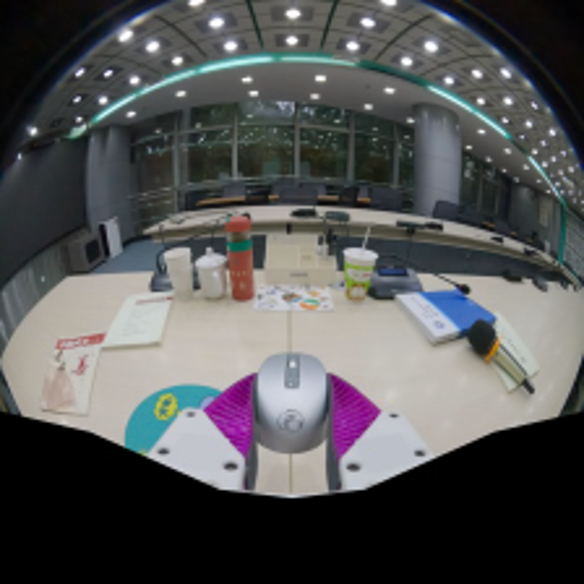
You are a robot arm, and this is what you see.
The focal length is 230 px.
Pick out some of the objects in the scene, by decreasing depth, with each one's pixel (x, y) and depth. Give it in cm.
black microphone: [410, 228], 163.3 cm
cardboard box: [290, 259], 73.0 cm
black microphone: [160, 282], 66.4 cm
colorful sticker sheet: [298, 298], 63.5 cm
white lidded mug: [212, 269], 57.3 cm
white paper cup: [178, 259], 56.3 cm
white paper cup: [358, 262], 55.5 cm
red thermos bottle: [238, 228], 53.9 cm
white notebook: [142, 319], 50.9 cm
teal mouse pad: [149, 421], 27.0 cm

